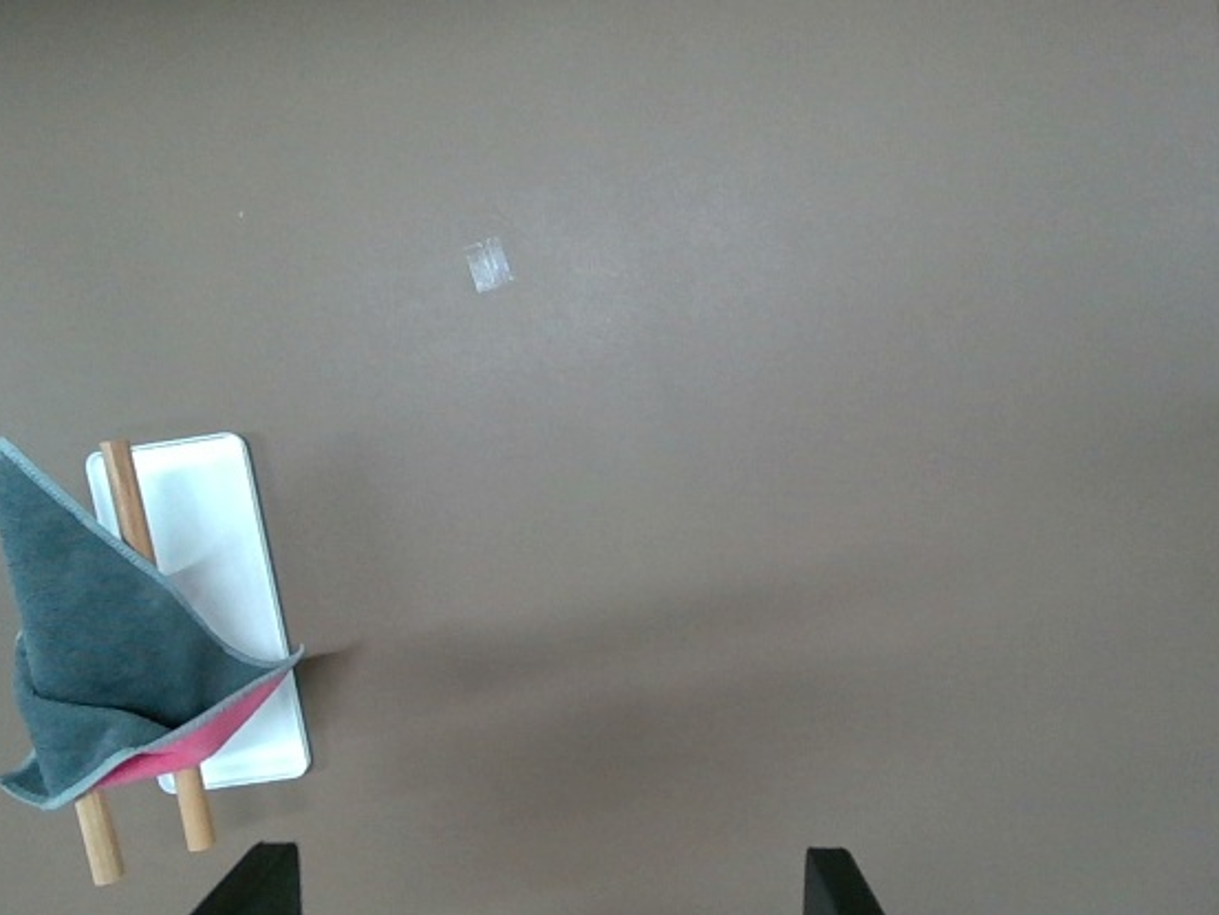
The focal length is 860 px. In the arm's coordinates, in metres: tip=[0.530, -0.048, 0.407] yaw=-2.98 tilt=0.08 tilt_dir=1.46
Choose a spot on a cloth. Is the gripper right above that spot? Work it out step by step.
Cloth: pixel (131, 689)
Where the gripper would land: (609, 528)
Offset right in the picture ≈ -0.259 m
Offset up in the picture ≈ -0.065 m
Picture right, in the arm's axes = (cos(yaw), sin(yaw)) = (cos(-2.98), sin(-2.98)) = (-0.987, -0.161)
Picture up, in the arm's axes = (-sin(yaw), cos(yaw)) = (0.161, -0.987)
Move = offset right · picture right + offset up · picture up = -0.259 · (-0.987, -0.161) + (-0.065) · (0.161, -0.987) = (0.245, 0.106) m
Target = tip + move = (0.530, -0.048) + (0.245, 0.106) = (0.775, 0.058) m
Distance to move = √(0.245² + 0.106²) = 0.267 m
Lined up (within 0.02 m)? 0.267 ≥ 0.02, so no
